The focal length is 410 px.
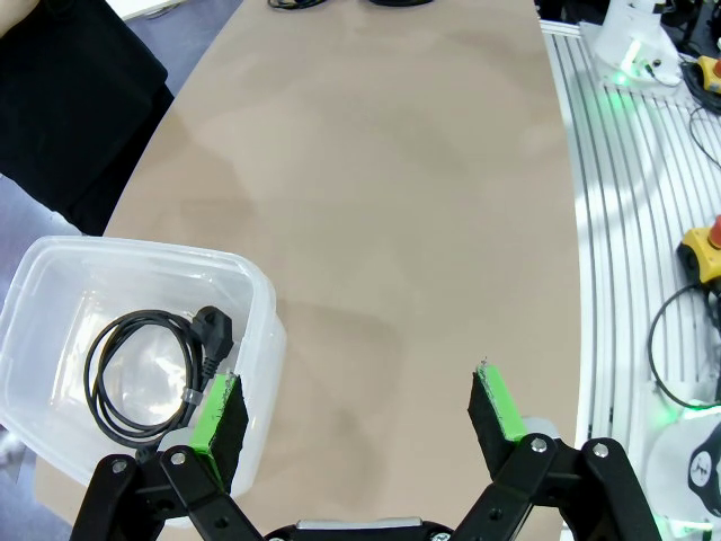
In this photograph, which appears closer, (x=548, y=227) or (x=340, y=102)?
(x=548, y=227)

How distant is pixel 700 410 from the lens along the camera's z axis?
0.37 m

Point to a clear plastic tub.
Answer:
(145, 251)

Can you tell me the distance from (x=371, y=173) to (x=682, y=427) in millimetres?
506

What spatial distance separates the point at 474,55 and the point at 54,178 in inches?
27.92

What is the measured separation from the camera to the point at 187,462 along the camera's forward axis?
91 millimetres

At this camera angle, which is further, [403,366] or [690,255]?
[690,255]

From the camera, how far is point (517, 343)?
1.167 feet

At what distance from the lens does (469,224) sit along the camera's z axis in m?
0.41

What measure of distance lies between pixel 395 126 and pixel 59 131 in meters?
0.55

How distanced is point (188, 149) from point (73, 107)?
25.2 cm

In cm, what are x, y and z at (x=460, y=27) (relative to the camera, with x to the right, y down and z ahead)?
(16.3, -40.4, 56.4)

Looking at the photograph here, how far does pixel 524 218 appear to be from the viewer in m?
0.41

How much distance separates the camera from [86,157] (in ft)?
1.92

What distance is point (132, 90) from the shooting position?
2.026 feet

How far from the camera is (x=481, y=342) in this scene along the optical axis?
0.36 meters

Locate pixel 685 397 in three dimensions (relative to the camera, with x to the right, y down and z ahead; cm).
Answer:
(44.0, 16.2, 40.8)

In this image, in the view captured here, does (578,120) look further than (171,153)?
Yes
